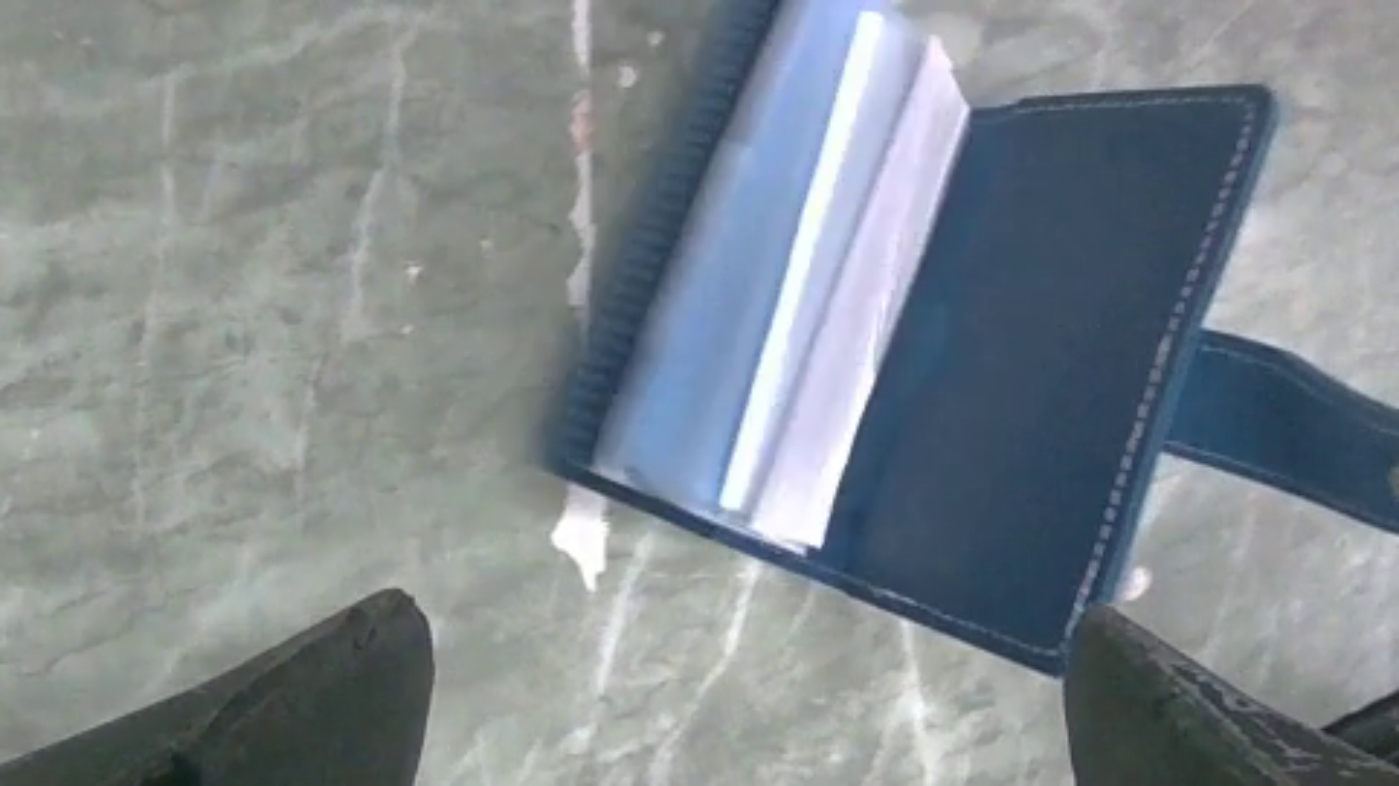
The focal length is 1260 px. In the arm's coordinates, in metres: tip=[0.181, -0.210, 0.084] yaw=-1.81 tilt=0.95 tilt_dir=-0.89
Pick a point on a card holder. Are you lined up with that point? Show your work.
Card holder: at (1057, 378)
Where the gripper would land if lowered straight down: (442, 502)
Offset right in the image ≈ 0.077 m
Offset up in the image ≈ 0.023 m
Image right, in the arm's axes = (cos(yaw), sin(yaw)) = (cos(-1.81), sin(-1.81)) = (-0.237, -0.972)
Image up, in the arm's axes = (-sin(yaw), cos(yaw)) = (0.972, -0.237)
Move = offset right × image right + offset up × image up = 0.077 × (-0.237, -0.972) + 0.023 × (0.972, -0.237) = (0.004, -0.080) m
Goal = tip + move = (0.181, -0.210) + (0.004, -0.080) = (0.185, -0.290) m
Length of the move = √(0.004² + (-0.080)²) = 0.080 m
Lined up (within 0.02 m)? 0.080 ≥ 0.02, so no
